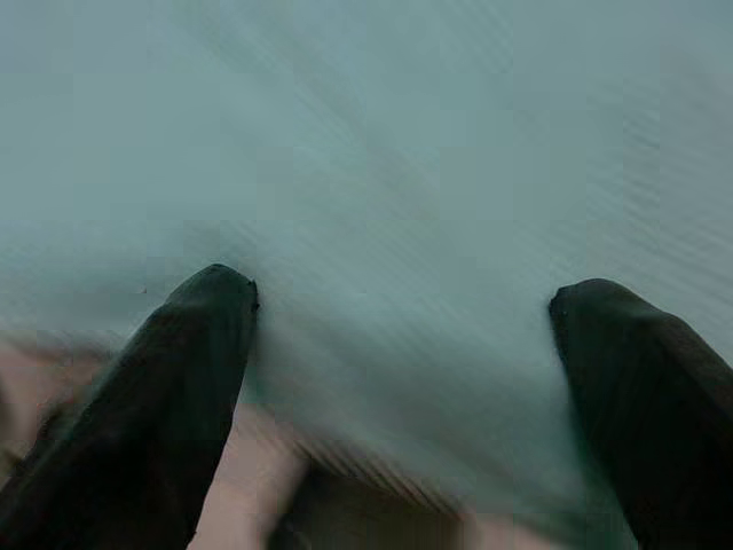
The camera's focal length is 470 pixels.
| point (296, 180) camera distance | 10.0 centimetres |
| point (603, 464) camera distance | 8.3 centimetres |
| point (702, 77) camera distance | 9.9 centimetres |
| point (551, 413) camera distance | 9.3 centimetres |
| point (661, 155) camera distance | 9.7 centimetres |
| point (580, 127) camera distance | 9.9 centimetres |
